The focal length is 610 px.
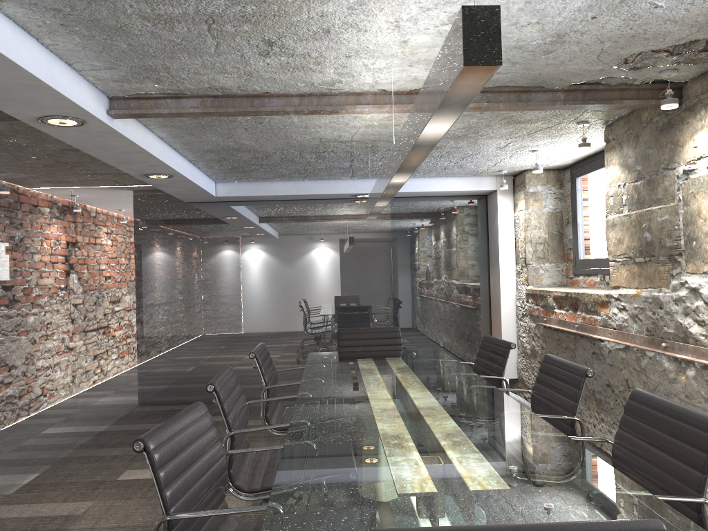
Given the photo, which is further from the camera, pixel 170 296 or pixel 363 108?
pixel 170 296

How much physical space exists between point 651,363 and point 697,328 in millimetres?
497

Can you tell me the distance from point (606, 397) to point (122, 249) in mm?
4355

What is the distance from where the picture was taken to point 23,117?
111 inches

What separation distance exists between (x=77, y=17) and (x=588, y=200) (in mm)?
4222

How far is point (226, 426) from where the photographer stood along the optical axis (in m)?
2.40

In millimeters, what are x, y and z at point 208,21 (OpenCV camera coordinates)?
(-511, -859, 2154)

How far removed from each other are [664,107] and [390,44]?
4.70 ft

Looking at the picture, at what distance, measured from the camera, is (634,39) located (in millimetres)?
2449

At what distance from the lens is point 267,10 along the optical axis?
2083mm

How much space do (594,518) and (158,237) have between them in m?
5.53

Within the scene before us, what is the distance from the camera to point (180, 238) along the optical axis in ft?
20.3

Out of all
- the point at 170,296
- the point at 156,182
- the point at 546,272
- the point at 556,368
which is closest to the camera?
the point at 556,368

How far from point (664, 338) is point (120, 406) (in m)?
4.57

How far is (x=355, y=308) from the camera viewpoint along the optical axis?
6246 millimetres

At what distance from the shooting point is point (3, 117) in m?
3.00

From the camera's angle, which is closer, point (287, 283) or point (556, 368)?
point (556, 368)

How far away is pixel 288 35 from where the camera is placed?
2302 millimetres

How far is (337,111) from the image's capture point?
307 cm

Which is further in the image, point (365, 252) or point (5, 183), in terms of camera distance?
point (365, 252)

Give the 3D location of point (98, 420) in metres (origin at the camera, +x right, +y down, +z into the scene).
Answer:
(-2.12, 1.29, 5.10)

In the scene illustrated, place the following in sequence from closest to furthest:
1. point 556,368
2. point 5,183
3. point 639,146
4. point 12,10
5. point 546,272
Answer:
point 12,10 < point 556,368 < point 639,146 < point 5,183 < point 546,272

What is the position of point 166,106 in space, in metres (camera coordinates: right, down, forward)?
(-0.93, -0.79, 3.04)
